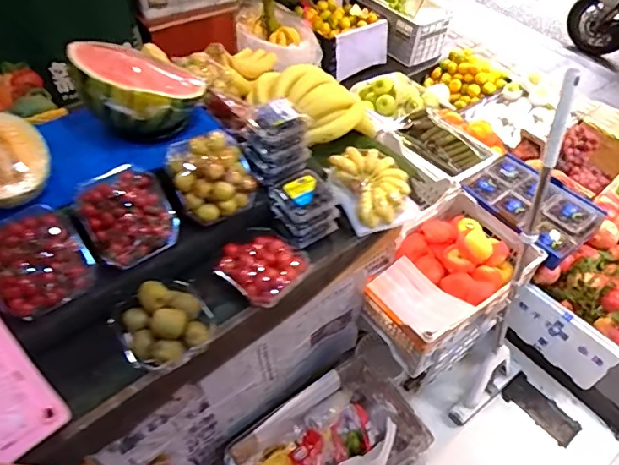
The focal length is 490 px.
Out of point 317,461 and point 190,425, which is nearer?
point 190,425

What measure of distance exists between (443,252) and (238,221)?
84.0cm

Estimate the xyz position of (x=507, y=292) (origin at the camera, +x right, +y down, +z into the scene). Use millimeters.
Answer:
(583, 177, 1447)

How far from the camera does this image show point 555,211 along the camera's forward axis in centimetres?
163.1

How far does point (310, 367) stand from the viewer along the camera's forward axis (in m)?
1.557

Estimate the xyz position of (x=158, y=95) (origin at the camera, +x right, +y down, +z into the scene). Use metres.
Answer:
(-0.257, -0.234, 0.842)

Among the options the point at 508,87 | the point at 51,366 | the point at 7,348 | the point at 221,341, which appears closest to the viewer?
the point at 7,348

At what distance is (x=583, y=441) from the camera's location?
5.424 feet

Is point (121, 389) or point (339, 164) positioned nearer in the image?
point (121, 389)

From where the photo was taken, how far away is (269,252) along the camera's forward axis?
2.910ft

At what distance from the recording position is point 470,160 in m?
1.877

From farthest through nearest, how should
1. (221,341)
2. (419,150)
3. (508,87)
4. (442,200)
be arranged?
(508,87) → (419,150) → (442,200) → (221,341)

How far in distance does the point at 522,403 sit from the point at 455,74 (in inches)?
61.35

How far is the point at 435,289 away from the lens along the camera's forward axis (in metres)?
1.489

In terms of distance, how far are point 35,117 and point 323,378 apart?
1.010m

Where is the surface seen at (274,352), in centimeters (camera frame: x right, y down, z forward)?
(-9.4, 31.8, 131.6)

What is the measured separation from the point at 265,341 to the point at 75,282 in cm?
56.1

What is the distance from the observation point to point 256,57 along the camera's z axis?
137.0 centimetres

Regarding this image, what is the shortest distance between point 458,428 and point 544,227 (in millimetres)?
734

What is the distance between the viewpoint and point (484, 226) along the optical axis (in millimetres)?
1660

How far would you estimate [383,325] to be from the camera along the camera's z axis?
143.1 cm

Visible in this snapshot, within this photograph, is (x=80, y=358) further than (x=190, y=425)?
No

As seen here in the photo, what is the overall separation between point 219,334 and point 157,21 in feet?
5.983
